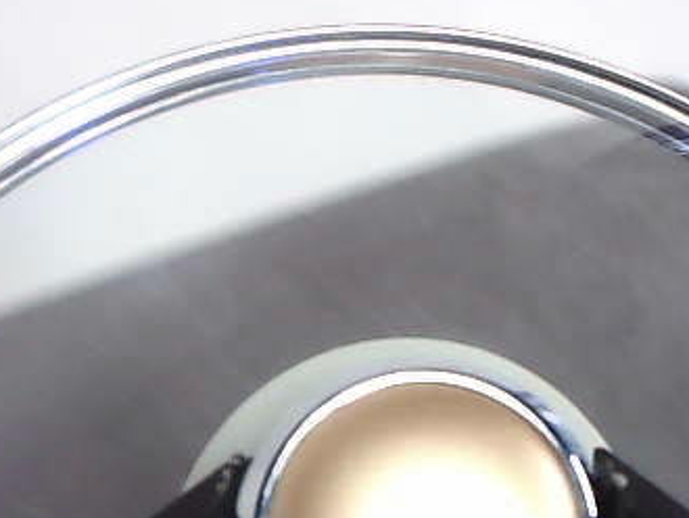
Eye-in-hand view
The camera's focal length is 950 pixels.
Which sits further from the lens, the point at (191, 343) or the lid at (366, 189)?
The lid at (366, 189)

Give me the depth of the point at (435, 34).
0.200 meters

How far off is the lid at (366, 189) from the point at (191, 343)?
0.283 meters

